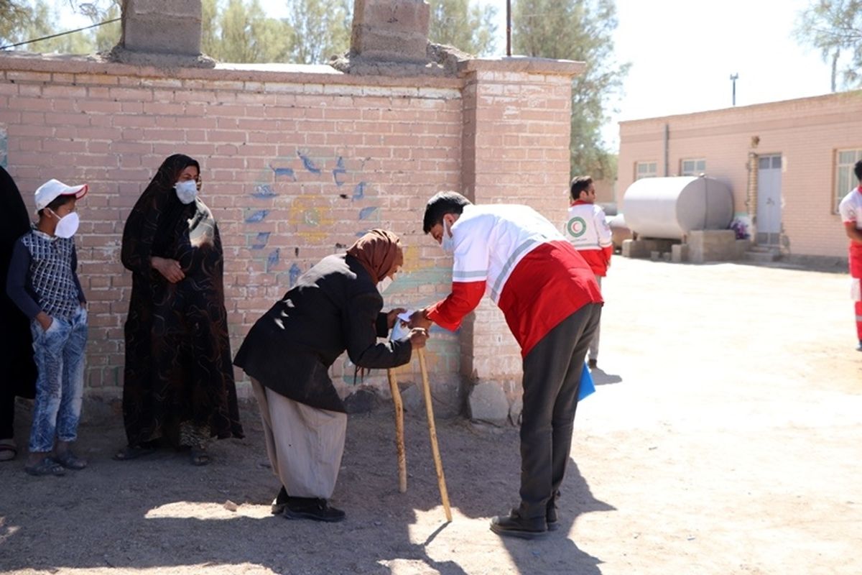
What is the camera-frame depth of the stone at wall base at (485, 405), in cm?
657.4
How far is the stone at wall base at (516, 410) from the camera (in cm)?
663.7
